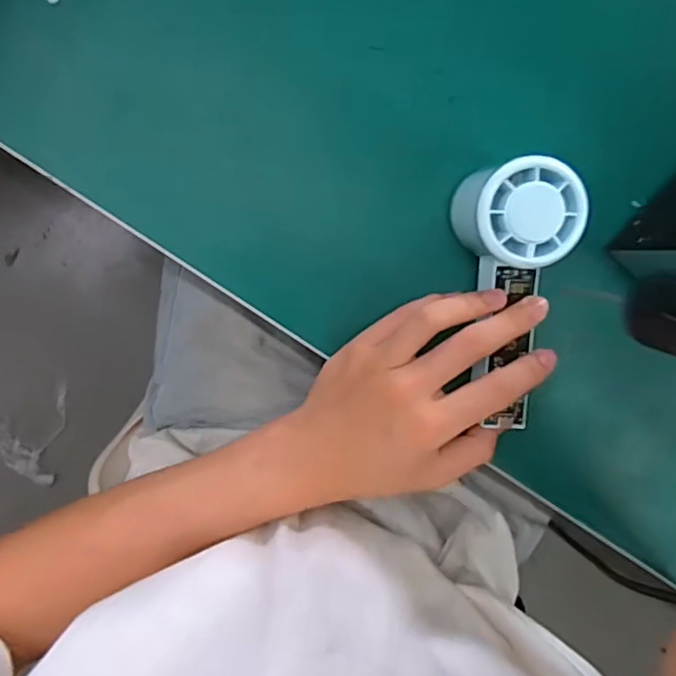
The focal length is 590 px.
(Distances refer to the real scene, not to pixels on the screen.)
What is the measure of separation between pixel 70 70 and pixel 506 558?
20.75 inches

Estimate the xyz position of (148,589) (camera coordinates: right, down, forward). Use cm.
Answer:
(-9.7, 12.6, 30.2)

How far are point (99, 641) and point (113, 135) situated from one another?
271mm

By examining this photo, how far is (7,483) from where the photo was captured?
105.6 cm

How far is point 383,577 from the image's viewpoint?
35.1 cm

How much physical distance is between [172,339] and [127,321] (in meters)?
0.54

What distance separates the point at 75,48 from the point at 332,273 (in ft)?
0.68

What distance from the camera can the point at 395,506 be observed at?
0.46 m

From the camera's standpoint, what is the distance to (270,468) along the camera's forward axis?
362 millimetres

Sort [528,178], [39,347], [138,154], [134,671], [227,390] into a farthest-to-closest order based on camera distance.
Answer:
[39,347]
[227,390]
[138,154]
[528,178]
[134,671]

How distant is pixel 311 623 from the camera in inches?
11.22

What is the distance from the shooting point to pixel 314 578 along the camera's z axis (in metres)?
0.31

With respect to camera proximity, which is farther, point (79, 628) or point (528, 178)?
point (528, 178)

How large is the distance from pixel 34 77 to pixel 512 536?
53.8cm

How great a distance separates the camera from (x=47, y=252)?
3.393 feet

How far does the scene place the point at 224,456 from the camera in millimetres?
361

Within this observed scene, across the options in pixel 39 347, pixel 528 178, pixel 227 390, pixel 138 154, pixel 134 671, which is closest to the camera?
pixel 134 671

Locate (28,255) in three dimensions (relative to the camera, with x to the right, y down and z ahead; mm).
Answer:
(-576, -155, 1036)

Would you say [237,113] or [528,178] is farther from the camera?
[237,113]

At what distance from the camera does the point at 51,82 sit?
13.01 inches

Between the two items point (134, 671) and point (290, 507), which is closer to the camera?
point (134, 671)

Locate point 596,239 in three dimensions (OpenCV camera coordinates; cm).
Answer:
(16.1, -6.4, 37.8)

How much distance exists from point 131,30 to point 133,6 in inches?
0.56
